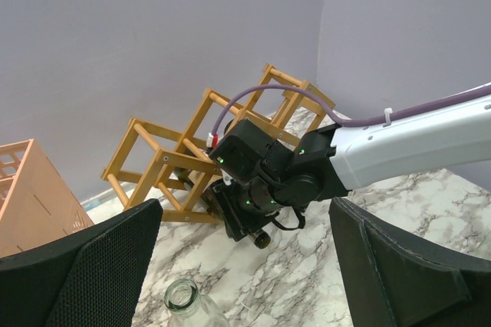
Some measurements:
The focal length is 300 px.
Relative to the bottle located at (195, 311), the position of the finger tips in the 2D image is higher.
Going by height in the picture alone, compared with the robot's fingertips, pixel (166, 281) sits lower.
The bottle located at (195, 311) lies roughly 163 mm from the fingertips.
